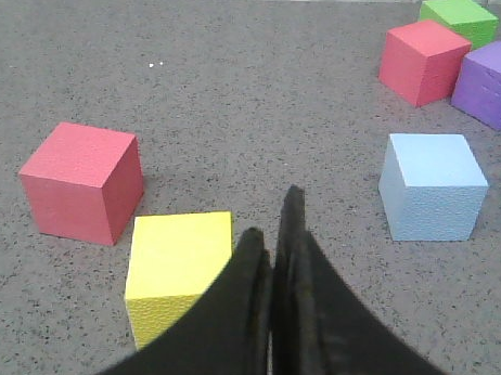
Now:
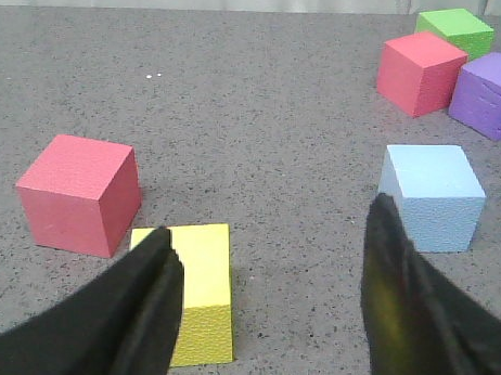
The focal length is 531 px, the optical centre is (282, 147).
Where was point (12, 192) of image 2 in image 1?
[15, 180]
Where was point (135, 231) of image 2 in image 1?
[137, 219]
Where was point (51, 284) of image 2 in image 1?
[54, 272]
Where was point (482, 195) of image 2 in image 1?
[484, 184]
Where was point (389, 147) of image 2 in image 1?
[392, 137]
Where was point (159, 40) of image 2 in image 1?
[161, 29]
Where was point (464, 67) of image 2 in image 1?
[467, 56]
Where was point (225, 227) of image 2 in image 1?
[227, 215]
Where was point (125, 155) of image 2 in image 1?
[127, 143]
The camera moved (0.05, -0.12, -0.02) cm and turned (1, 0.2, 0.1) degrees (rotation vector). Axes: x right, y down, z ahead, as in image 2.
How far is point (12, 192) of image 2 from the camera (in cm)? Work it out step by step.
Same point in image 1: (15, 180)
Lens distortion: small
Corrected for the turn = (15, 180) rotated by (-1, -0.2, -0.1) degrees = (12, 190)
Shift in y = 190 - 192 = -2 px, too small to triangulate
Depth ≈ 44.6 cm
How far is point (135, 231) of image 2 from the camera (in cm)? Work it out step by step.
Same point in image 1: (137, 219)
Lens distortion: small
Corrected for the turn = (137, 219) rotated by (-1, -0.2, -0.1) degrees = (135, 229)
Shift in y = 229 - 231 = -2 px, too small to triangulate
Depth ≈ 33.8 cm
